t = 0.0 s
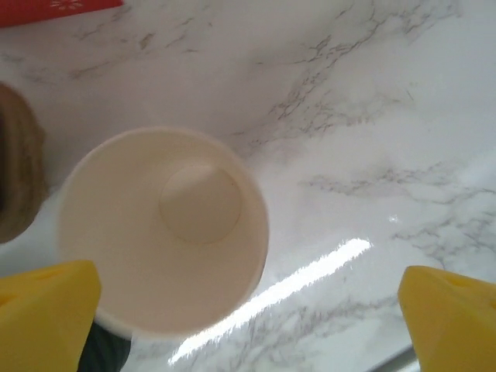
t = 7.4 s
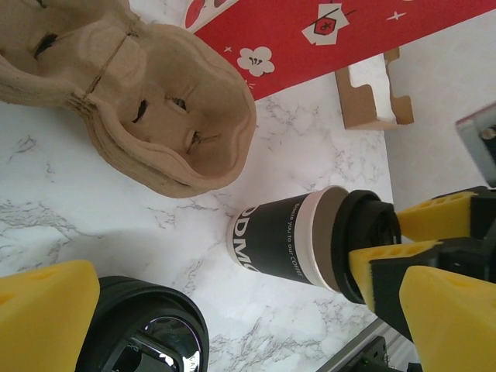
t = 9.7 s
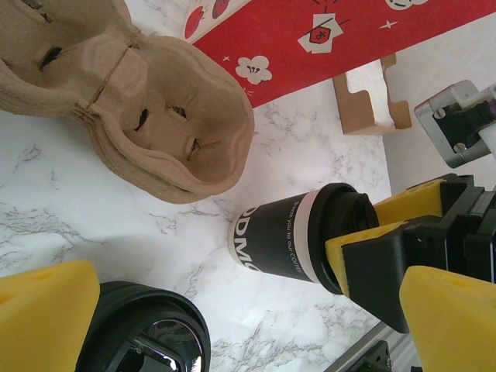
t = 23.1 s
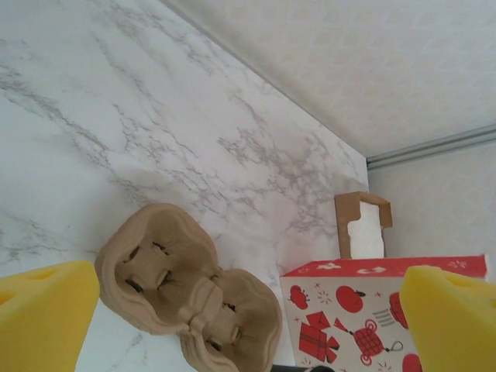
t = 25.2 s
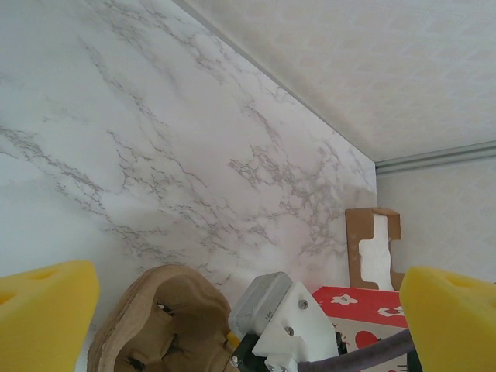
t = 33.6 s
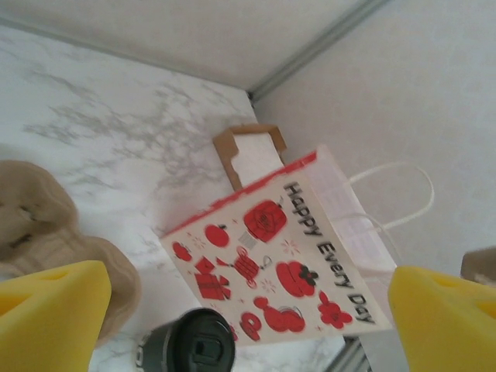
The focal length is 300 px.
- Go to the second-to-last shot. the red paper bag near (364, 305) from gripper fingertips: 39.4 centimeters
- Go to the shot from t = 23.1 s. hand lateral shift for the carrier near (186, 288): Left 6.3 centimeters
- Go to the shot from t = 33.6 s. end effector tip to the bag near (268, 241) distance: 27.2 centimeters
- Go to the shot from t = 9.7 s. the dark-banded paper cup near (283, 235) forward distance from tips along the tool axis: 12.2 centimeters
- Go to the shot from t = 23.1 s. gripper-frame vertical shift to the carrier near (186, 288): Down 16.2 centimeters
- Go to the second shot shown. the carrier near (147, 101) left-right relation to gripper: Left
